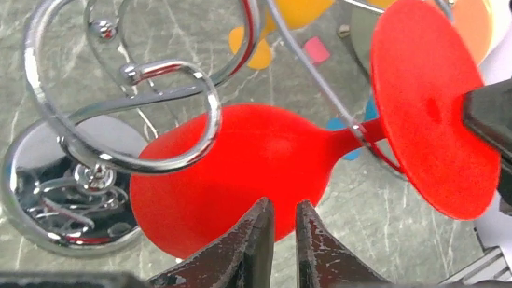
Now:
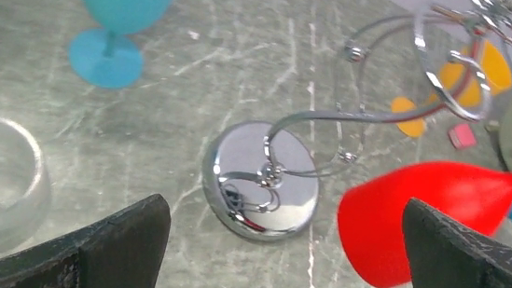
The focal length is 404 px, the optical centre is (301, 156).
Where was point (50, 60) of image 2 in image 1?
out of view
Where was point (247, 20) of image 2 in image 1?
out of view
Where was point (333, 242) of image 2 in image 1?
hidden
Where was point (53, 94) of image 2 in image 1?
out of view
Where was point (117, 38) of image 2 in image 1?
out of view
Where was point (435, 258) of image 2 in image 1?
on the gripper
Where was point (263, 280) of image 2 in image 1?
out of view
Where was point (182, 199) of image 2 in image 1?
out of view
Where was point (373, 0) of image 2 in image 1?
out of view
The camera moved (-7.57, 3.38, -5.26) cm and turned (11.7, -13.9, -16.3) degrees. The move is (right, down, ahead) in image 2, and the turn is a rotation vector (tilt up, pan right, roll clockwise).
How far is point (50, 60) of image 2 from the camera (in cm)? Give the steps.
In image 1: out of view, so can't triangulate
Depth by eye ≈ 40.8 cm
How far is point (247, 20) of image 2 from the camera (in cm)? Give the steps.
In image 1: out of view, so can't triangulate
Depth by eye ≈ 57.3 cm
